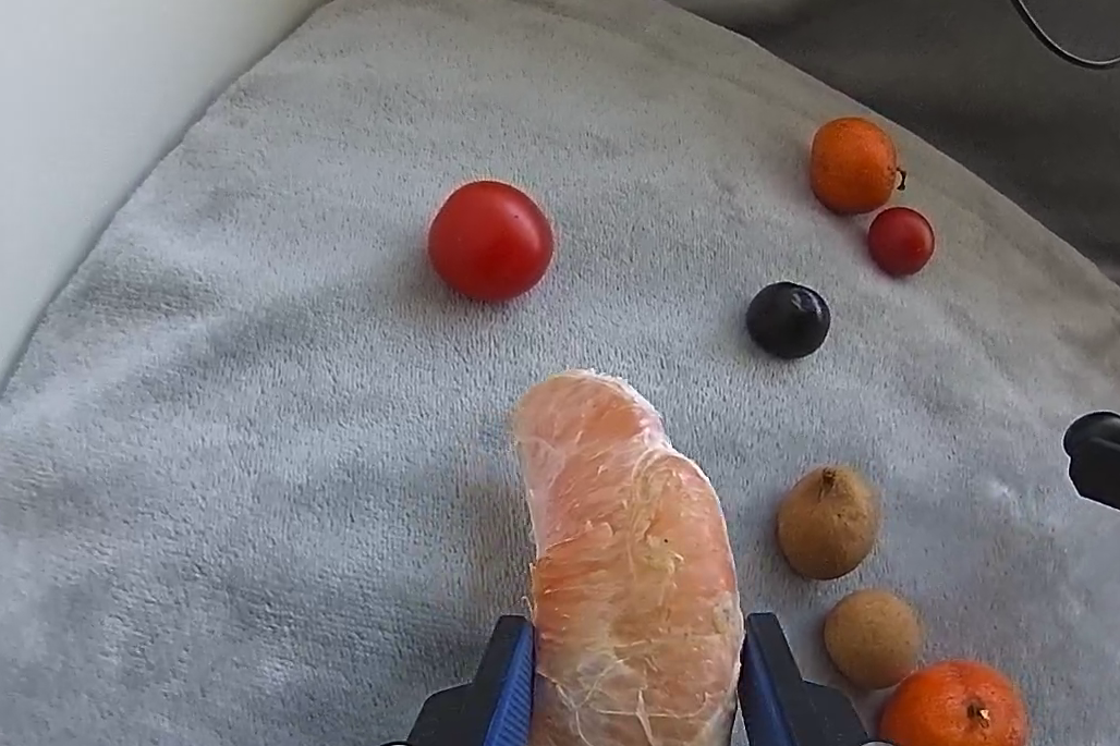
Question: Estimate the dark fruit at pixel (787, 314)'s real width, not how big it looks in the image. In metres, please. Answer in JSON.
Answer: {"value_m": 0.024}

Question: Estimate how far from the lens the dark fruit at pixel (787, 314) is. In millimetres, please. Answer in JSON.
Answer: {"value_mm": 186}

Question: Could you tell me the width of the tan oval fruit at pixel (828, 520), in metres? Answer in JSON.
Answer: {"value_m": 0.029}

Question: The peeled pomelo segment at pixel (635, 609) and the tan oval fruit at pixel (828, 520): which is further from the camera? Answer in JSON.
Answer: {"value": "tan oval fruit"}

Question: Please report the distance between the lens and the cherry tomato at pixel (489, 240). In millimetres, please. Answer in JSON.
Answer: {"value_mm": 158}

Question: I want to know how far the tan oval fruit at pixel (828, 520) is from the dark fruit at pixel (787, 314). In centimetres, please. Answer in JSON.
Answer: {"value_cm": 6.2}

